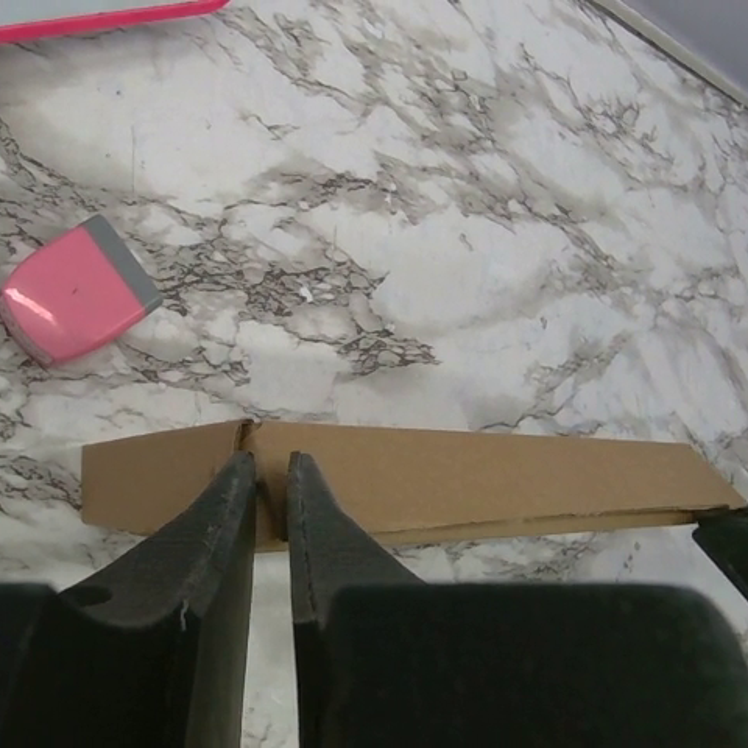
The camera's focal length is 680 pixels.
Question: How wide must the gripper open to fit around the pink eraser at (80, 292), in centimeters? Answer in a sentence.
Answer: Edge to edge, the pink eraser at (80, 292) spans 5.4 centimeters.

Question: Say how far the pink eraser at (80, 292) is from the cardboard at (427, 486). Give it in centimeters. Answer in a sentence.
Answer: The estimated distance from the cardboard at (427, 486) to the pink eraser at (80, 292) is 14.9 centimeters.

